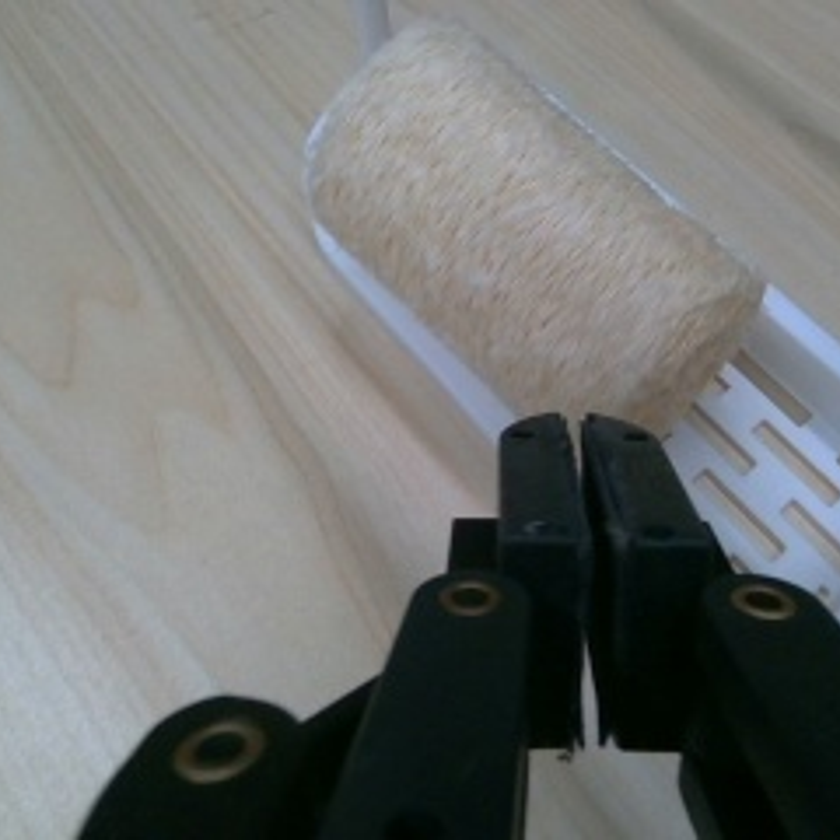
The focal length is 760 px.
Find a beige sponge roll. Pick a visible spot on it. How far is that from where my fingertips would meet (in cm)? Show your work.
Where the fingertips would meet: pixel (556, 464), depth ~ 11.2 cm
Beige sponge roll: pixel (586, 299), depth ~ 12.8 cm
Forward = object depth - fingertip depth = 12.8 - 11.2 = 1.6 cm
Right of the fingertips ~ 0.6 cm
Down from the fingertips ~ -2.7 cm
Total distance = sqrt(forward**2 + right**2 + down**2) = sqrt(1.6**2 + 0.6**2 + (-2.7)**2) = 3.2 cm
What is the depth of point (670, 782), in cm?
13.3
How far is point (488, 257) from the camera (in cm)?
13.2
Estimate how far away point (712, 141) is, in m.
0.201
